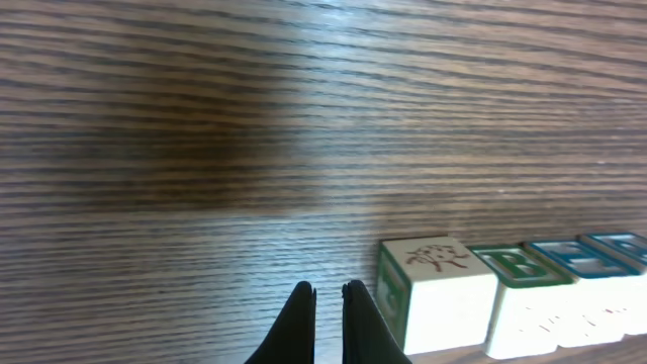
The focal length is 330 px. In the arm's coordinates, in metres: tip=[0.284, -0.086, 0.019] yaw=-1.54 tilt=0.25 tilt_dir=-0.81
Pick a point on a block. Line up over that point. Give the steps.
Block: pixel (437, 282)
Where the gripper would land: (307, 248)
Offset right in the image ≈ 0.038 m
Offset up in the image ≈ -0.001 m
Image right, in the arm's axes = (cos(yaw), sin(yaw)) = (cos(-1.54), sin(-1.54)) = (0.031, -1.000)
Image up, in the arm's axes = (-sin(yaw), cos(yaw)) = (1.000, 0.031)
Move = offset right · image right + offset up · image up = 0.038 · (0.031, -1.000) + (-0.001) · (1.000, 0.031) = (0.000, -0.038) m
Target = tip + move = (0.284, -0.086) + (0.000, -0.038) = (0.284, -0.124) m
Length of the move = √(0.000² + (-0.038)²) = 0.038 m
Already lined up (within 0.02 m)? 0.038 ≥ 0.02, so no
